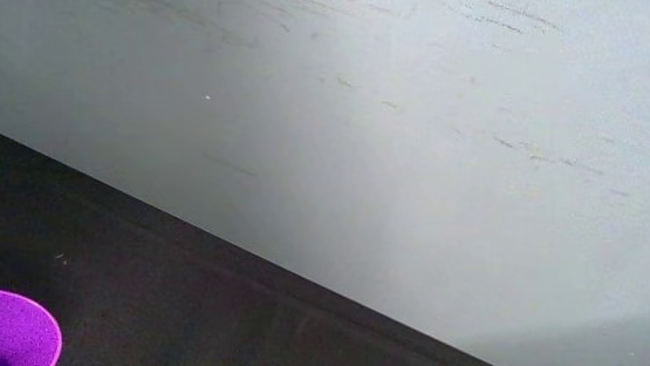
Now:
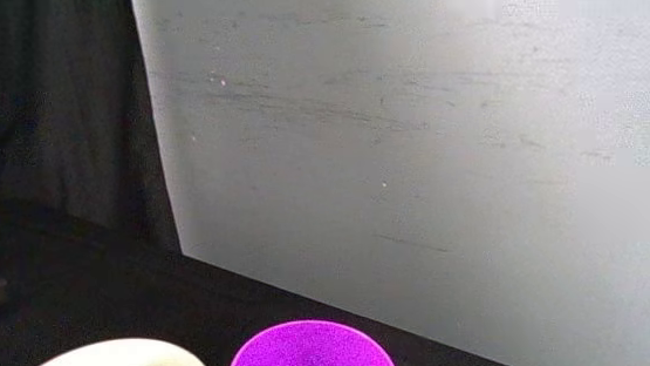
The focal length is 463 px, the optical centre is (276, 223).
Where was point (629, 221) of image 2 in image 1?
[405, 170]
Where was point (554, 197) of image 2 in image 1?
[354, 139]
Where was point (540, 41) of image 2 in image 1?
out of view
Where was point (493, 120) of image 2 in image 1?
[318, 52]
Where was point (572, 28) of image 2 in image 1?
out of view
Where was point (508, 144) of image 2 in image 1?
[326, 80]
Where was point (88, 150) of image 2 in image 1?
out of view
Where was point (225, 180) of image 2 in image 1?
[33, 56]
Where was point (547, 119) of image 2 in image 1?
[362, 63]
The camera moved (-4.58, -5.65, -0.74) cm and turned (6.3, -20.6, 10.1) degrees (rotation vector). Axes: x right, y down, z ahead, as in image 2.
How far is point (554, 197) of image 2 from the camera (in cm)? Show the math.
In image 1: (354, 139)
Lens distortion: small
With the camera's turn undone = (354, 139) rotated by (-6.3, 20.6, -10.1) degrees = (527, 154)
Parallax in y = 154 - 197 = -43 px
Pixels from centre = 154 - 223 = -69 px
Depth = (focal length * move down - pixels from centre * move ahead) / parallax = (463 * (-5.65) - (-69) * (-0.74)) / (-43) = (-2615.95 - 51.06) / (-43) = -2667.01 / (-43) = 62.0 cm
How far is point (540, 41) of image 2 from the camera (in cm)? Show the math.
In image 1: out of view, so can't triangulate
Depth ~ 56.7 cm
